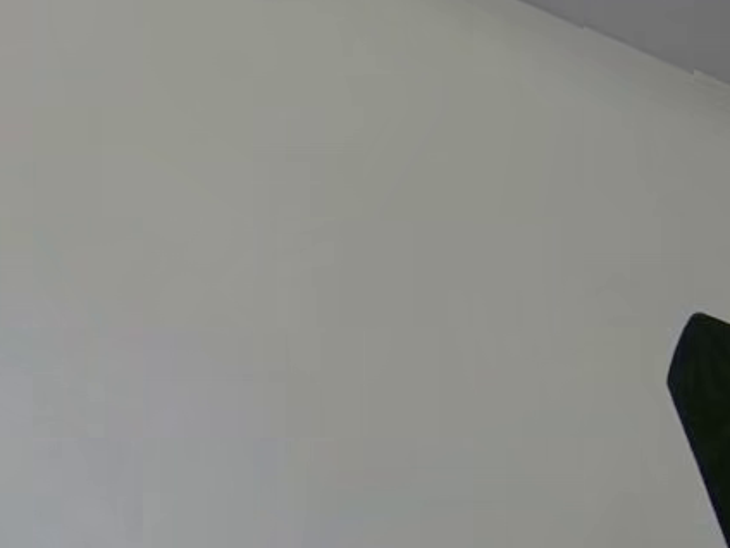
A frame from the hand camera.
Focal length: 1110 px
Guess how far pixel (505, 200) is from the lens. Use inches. roughly 27.2 inches
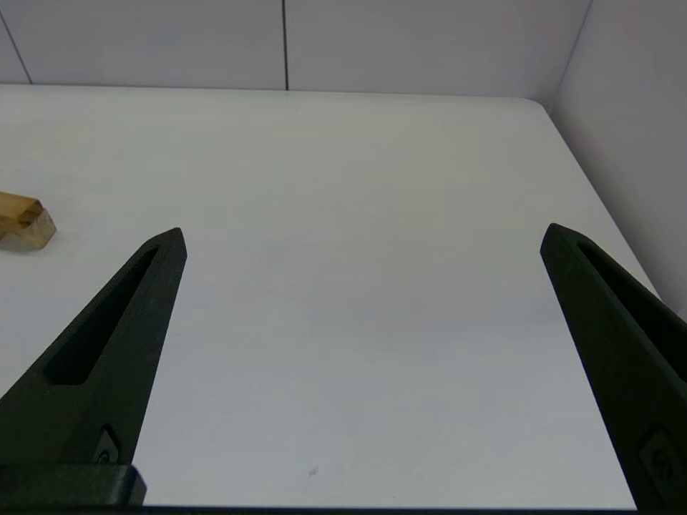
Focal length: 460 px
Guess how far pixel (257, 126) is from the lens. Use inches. roughly 23.8 inches
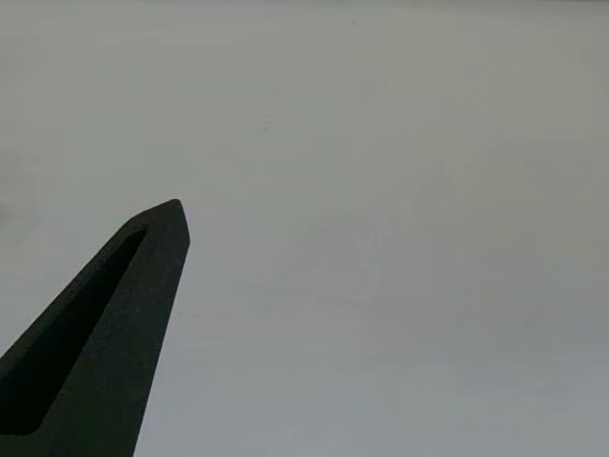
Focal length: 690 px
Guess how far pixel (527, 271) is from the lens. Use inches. roughly 15.6 inches
